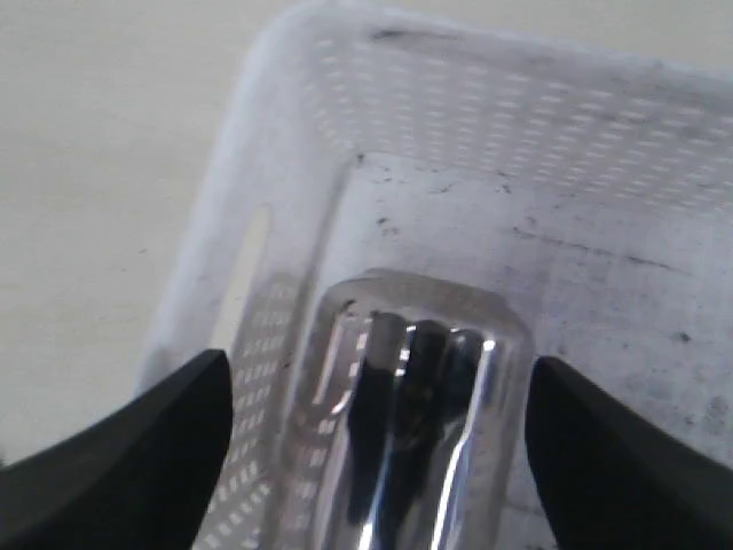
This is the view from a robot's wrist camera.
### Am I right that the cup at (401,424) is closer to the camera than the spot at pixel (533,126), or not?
yes

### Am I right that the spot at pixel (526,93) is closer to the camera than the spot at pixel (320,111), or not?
yes

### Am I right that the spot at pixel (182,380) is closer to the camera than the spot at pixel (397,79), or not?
yes

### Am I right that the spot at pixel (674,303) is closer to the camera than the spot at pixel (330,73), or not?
no

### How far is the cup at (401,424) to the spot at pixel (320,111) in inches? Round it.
4

